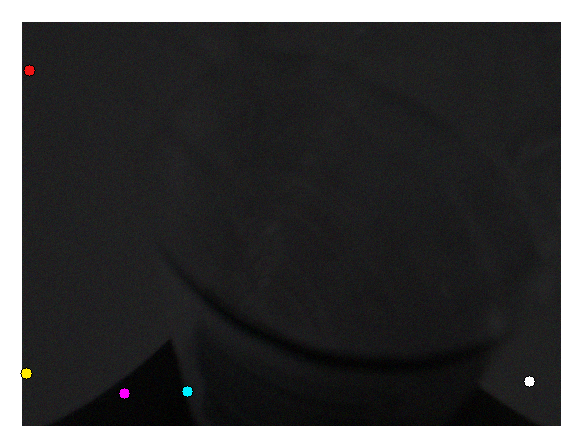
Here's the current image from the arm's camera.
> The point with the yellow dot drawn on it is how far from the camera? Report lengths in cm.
27.4
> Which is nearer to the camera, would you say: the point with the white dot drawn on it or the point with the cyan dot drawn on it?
point with the cyan dot drawn on it
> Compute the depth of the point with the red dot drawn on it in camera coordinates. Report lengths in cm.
31.5
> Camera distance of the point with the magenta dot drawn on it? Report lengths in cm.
7.3
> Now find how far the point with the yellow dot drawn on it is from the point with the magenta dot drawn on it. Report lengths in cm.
26.0
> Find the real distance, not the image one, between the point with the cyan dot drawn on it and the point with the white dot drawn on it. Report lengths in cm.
28.1
